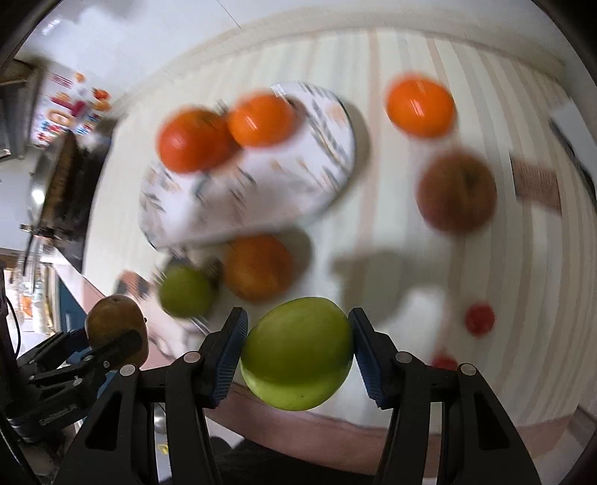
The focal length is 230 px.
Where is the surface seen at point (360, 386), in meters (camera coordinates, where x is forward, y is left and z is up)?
(0.176, -0.056, -0.118)

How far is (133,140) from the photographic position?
0.368 meters

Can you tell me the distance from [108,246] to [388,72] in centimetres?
55.1

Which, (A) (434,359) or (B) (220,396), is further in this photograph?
(A) (434,359)

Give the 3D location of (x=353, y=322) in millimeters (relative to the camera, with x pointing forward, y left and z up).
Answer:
(106, -27, -34)

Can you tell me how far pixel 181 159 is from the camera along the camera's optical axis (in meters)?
0.201

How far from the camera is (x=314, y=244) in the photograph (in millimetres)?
205

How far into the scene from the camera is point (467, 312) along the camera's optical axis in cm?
15.2

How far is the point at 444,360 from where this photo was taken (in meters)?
0.154

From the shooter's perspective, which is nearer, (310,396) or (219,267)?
(310,396)

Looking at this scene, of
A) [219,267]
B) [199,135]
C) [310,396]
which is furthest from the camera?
[219,267]

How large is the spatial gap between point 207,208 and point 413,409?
0.840 feet

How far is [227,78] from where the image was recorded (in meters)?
0.282

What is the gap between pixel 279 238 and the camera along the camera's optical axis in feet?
0.715

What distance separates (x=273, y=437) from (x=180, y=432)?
22.2 cm

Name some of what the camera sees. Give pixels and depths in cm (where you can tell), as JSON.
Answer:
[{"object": "white patterned plate", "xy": [317, 164], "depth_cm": 19.9}, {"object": "lone tangerine", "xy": [419, 106], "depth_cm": 14.1}, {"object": "green apple", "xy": [296, 358], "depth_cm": 9.0}, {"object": "reddish-brown apple", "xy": [457, 192], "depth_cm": 11.8}, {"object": "brown card", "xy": [535, 183]}]

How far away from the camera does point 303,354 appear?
3.55 inches

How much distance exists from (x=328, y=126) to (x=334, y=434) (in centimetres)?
30.0
